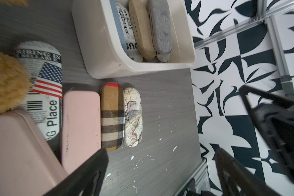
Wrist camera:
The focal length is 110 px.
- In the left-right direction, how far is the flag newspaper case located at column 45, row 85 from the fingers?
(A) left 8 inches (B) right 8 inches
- (A) left 8 inches
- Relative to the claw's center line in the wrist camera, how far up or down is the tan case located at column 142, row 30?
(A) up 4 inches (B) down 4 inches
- (A) up 4 inches
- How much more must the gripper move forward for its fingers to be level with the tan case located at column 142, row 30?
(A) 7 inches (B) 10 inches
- (B) 10 inches
